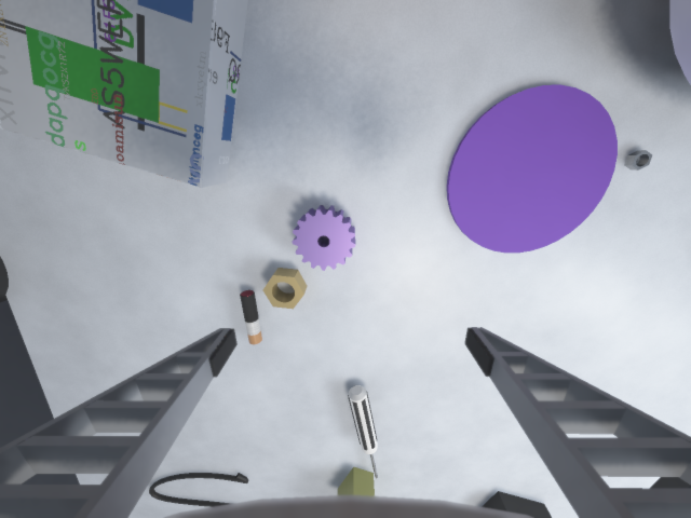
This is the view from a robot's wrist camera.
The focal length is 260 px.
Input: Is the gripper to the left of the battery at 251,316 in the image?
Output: nope
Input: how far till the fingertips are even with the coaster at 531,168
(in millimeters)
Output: 95 mm
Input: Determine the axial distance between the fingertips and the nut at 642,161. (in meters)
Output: 0.096 m
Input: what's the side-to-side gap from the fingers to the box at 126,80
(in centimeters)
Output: left 10.5 cm
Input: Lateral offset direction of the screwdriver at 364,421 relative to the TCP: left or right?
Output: right
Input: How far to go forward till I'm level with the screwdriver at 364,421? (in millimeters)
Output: 90 mm
